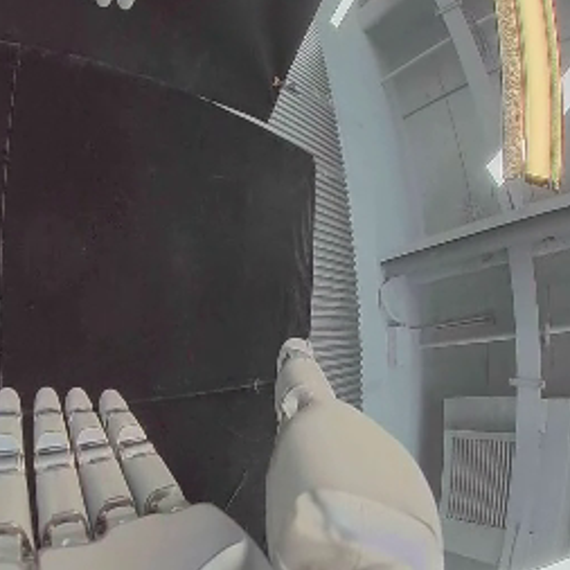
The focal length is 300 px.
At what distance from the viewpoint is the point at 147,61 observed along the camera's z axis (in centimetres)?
77.4

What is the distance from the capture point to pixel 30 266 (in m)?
0.547

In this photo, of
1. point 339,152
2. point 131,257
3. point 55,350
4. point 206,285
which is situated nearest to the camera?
point 55,350

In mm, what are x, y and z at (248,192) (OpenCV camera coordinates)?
(-118, -257, 1043)

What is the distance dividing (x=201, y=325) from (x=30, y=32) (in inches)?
33.28

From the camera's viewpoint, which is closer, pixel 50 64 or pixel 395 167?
pixel 50 64

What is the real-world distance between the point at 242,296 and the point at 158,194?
0.368 metres

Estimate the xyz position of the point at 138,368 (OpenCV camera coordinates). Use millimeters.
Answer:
(-378, 173, 712)

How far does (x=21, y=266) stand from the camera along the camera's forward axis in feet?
1.744

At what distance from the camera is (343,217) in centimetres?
165.5

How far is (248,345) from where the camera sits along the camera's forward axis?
985 mm

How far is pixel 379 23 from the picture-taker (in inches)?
92.38

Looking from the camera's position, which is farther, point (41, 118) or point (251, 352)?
point (251, 352)

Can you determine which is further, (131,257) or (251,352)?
(251,352)

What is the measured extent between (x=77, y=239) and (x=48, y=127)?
270mm

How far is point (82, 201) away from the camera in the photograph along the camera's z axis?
65.0cm

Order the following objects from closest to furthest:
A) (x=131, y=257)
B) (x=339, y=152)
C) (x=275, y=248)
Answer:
(x=131, y=257) < (x=275, y=248) < (x=339, y=152)

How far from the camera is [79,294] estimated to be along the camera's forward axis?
628 mm

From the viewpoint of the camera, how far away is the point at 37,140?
57.3 centimetres

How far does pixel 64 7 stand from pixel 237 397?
105.0 centimetres

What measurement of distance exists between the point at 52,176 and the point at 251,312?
0.685 metres

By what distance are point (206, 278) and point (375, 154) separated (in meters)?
1.621

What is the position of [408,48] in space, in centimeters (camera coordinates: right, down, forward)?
(110.4, -154.3, 224.7)
